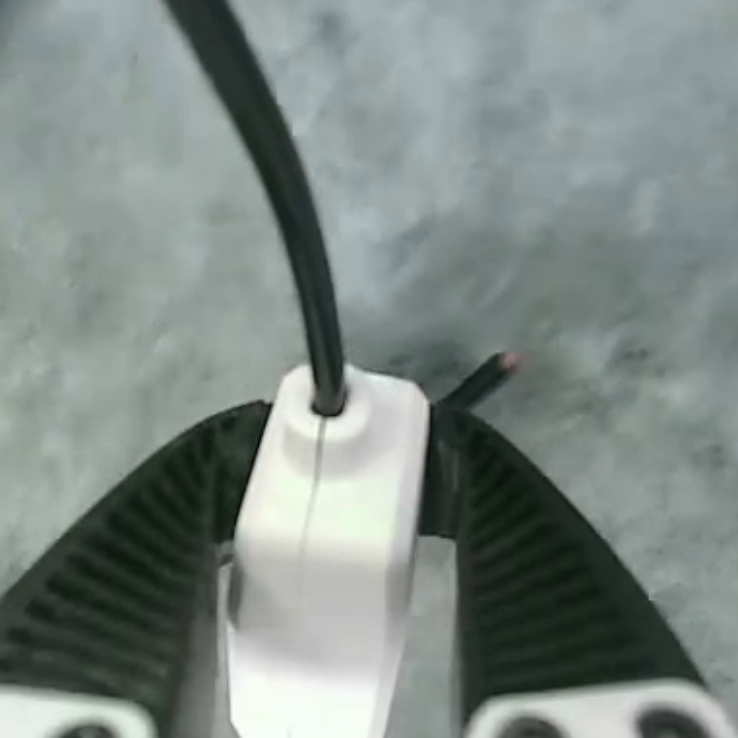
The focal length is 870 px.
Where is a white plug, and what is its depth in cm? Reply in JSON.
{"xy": [324, 543], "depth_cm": 10.3}
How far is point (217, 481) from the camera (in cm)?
11.0
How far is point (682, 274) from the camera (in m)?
0.133
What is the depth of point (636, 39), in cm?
12.0
